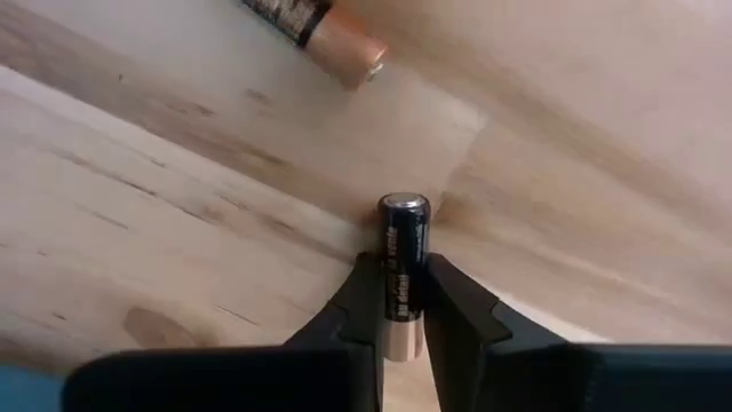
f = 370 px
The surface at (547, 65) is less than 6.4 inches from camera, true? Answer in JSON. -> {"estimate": true}
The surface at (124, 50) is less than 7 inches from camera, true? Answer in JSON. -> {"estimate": true}
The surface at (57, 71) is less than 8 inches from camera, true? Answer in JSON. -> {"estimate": true}
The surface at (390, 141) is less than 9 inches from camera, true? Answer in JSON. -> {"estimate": true}
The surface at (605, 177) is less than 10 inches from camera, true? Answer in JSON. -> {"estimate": true}
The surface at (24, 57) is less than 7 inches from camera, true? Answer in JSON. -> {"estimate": true}
